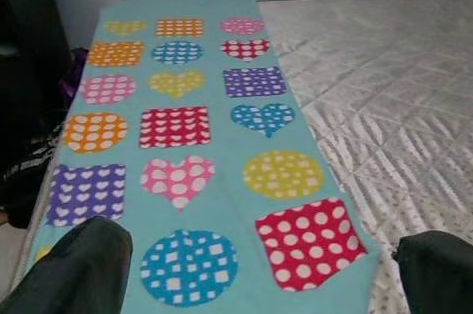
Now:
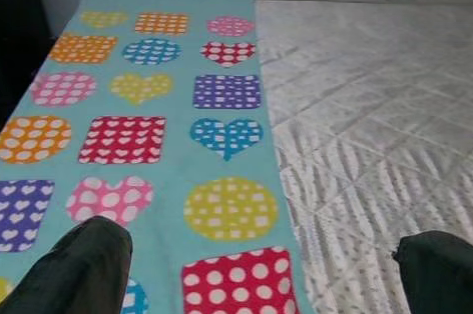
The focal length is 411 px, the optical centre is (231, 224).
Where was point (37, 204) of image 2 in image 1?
[115, 183]
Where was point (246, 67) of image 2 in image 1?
[264, 60]
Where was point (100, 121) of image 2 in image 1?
[149, 113]
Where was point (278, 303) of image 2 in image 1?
[341, 240]
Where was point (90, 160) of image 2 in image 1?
[151, 145]
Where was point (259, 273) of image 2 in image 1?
[320, 220]
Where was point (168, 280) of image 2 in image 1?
[247, 231]
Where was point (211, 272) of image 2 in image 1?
[281, 222]
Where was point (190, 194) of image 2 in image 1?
[246, 166]
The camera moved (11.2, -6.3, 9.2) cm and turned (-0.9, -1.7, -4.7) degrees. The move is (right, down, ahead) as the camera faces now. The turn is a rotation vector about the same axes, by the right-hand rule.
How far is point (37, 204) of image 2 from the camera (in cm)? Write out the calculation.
In image 1: (115, 183)
Lens distortion: small
Corrected for the turn = (115, 183) rotated by (0.9, 1.7, 4.7) degrees = (132, 168)
Disparity in x = 132 - 37 = 95 px
Pixels from centre = 132 - 231 = -99 px
Depth = (focal length * move right - pixels from centre * move ahead) / disparity = (411 * 11.2 - (-99) * 9.2) / 95 = (4603.2 - (-910.8)) / 95 = 5514 / 95 = 58.0 cm
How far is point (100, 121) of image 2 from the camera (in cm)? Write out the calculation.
In image 1: (149, 113)
Lens distortion: small
Corrected for the turn = (149, 113) rotated by (0.9, 1.7, 4.7) degrees = (171, 101)
Disparity in x = 171 - 100 = 71 px
Pixels from centre = 171 - 231 = -60 px
Depth = (focal length * move right - pixels from centre * move ahead) / disparity = (411 * 11.2 - (-60) * 9.2) / 71 = (4603.2 - (-552)) / 71 = 5155.2 / 71 = 72.6 cm
